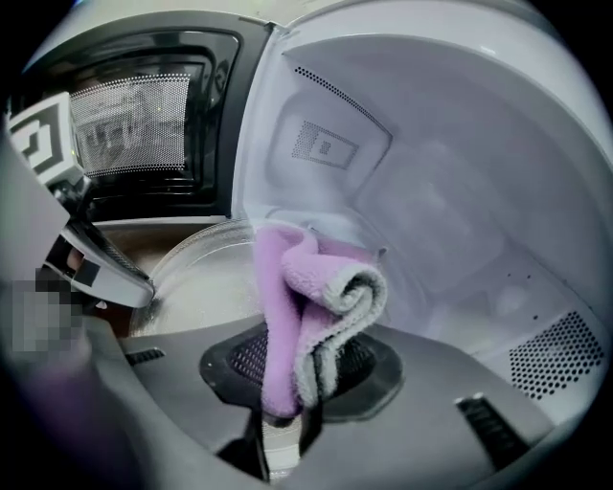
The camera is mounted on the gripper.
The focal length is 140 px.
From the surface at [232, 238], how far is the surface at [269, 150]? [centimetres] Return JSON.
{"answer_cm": 11.1}
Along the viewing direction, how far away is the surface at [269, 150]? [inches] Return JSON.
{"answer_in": 6.0}
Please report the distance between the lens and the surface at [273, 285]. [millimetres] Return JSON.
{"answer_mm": 88}
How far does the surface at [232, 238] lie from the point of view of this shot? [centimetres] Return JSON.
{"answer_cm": 14.7}
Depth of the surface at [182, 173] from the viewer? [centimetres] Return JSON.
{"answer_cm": 13.8}
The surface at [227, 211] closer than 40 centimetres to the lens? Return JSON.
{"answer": true}
